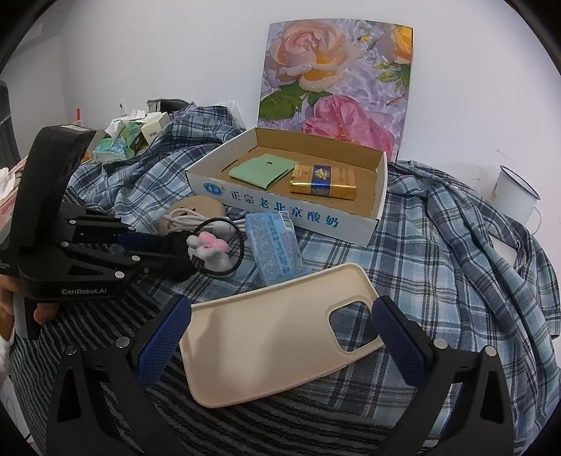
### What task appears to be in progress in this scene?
Handling items on a cloth-covered table

### Tell me by how much the plaid cloth @ (x=438, y=246) is farther from the camera than the spot @ (x=277, y=344). Report lengths in metres. Tell me briefly.
0.066 metres more distance.

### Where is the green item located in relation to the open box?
Inside the open box

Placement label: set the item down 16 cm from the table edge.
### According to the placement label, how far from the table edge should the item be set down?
The label states that the item should be set down 16 cm from the table edge.

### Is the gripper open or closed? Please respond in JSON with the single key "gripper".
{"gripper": "open"}

### Calculate the distance from the plaid cloth @ (x=438, y=246) to the point at (x=370, y=198). Report lengths in metres. Tell me briefly.
About 0.114 metres.

